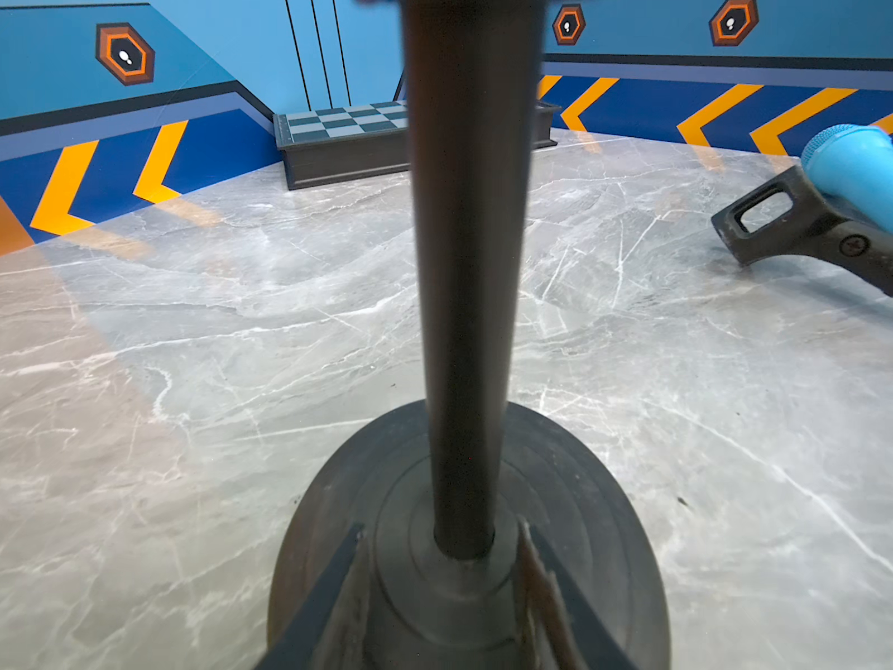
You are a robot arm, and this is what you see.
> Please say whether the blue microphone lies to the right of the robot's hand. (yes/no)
Yes
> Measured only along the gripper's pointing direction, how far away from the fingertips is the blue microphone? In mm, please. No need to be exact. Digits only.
242
